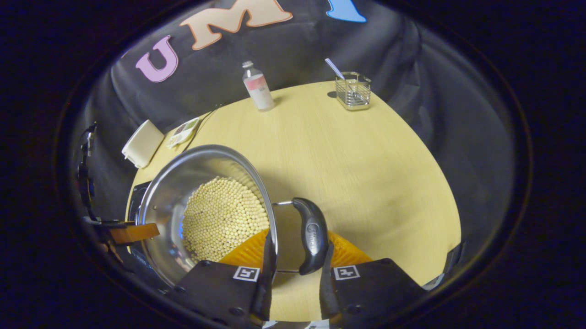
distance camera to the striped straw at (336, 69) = 12.2 in
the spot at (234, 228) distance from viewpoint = 6.8 in
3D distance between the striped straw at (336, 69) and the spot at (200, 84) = 21.3 in
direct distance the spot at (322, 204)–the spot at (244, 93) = 23.2 in
